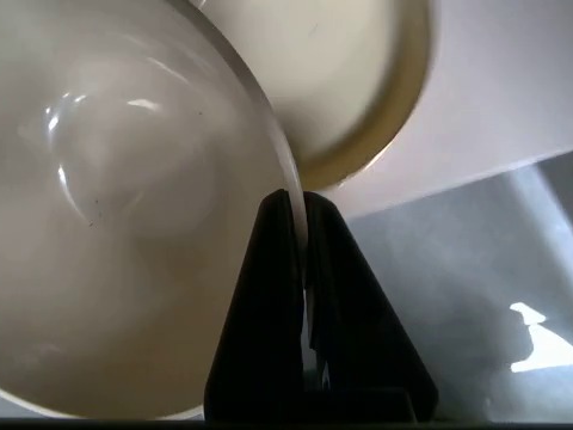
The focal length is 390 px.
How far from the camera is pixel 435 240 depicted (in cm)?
59.5

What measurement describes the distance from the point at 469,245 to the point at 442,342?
15.3 cm

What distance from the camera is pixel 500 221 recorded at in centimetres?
57.3

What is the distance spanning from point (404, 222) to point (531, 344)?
9.70 inches

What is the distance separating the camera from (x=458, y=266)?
590mm

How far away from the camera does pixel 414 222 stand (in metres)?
0.600

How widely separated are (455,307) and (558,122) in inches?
18.34

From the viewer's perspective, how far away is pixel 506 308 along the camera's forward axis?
579mm

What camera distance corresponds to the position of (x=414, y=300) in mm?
608

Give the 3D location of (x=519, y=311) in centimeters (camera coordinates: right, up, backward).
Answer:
(33.3, -13.8, -57.5)

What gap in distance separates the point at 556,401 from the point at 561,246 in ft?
0.730

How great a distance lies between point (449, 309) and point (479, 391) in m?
0.128

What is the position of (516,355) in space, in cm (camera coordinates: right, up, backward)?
(33.1, -20.3, -58.0)

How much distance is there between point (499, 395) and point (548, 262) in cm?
20.9

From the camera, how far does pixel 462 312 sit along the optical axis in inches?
23.35

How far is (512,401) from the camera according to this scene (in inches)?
23.05

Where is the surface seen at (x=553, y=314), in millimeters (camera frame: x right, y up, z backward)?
(373, -140, -565)

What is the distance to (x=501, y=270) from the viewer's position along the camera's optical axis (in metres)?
0.577
